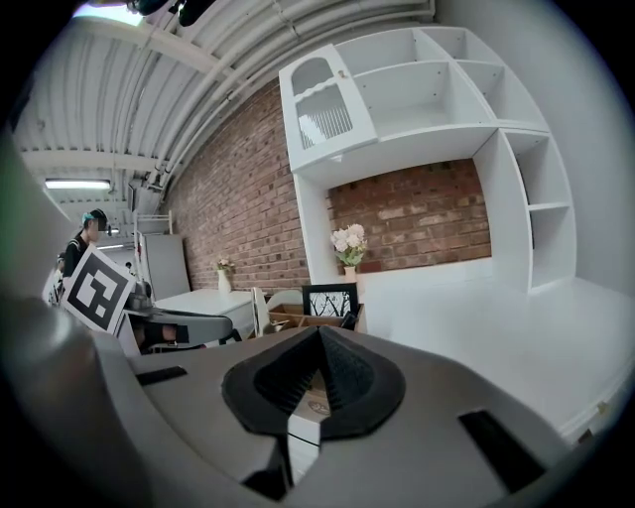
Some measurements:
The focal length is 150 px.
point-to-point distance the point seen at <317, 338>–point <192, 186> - 236.3 cm
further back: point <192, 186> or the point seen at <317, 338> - Point <192, 186>
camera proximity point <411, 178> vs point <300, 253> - Point <411, 178>
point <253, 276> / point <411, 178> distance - 118.3 cm
